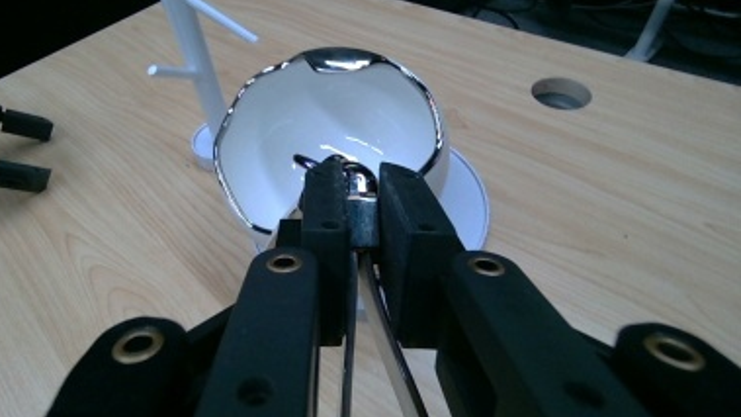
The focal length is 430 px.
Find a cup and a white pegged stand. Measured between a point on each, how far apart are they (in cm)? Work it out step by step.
Cup: pixel (333, 102), depth ≈ 29.8 cm
White pegged stand: pixel (180, 2), depth ≈ 27.9 cm
Offset across the image ≈ 11.9 cm
Depth offset = 29.8 − 27.9 = 1.9 cm
Total distance = √(offset across the image² + depth offset²) = √(11.9² + 1.9²) = 12.1 cm
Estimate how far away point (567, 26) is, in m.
1.605
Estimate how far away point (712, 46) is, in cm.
146.4
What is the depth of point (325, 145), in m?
0.299
